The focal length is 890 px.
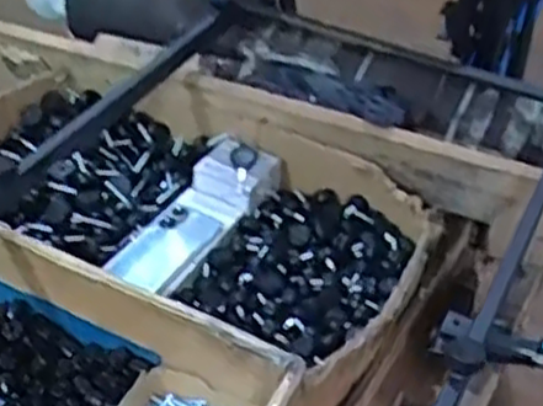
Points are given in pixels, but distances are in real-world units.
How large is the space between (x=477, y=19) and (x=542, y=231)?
1.087ft

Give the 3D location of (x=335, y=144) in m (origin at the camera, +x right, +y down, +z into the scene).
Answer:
(0.084, -0.076, 1.156)

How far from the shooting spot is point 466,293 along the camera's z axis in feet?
3.915

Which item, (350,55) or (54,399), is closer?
(54,399)

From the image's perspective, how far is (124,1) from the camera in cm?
140.7

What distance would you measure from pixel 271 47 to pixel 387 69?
0.169 metres

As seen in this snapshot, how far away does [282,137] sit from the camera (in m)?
1.167

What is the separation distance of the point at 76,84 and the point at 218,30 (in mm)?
213

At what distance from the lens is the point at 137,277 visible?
40.15 inches

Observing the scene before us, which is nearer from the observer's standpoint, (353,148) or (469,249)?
(353,148)

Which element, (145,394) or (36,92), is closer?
(145,394)

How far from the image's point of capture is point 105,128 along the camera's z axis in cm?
122.3

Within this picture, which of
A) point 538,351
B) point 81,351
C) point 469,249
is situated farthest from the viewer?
point 469,249

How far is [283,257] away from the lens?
108.4 cm

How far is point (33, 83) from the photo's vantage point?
1.218 metres

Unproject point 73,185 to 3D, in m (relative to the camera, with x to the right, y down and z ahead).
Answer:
(-0.257, -0.023, 1.154)

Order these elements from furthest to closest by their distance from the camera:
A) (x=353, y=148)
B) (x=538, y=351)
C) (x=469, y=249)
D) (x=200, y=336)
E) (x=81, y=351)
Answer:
1. (x=469, y=249)
2. (x=353, y=148)
3. (x=538, y=351)
4. (x=81, y=351)
5. (x=200, y=336)

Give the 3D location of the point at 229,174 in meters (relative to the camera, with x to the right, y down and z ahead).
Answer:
(-0.054, -0.037, 1.142)

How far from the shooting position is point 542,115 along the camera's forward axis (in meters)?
1.143

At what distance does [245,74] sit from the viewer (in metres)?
1.298

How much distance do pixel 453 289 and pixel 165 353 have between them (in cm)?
46.5

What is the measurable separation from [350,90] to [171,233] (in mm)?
300

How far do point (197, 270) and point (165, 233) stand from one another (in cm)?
6.3
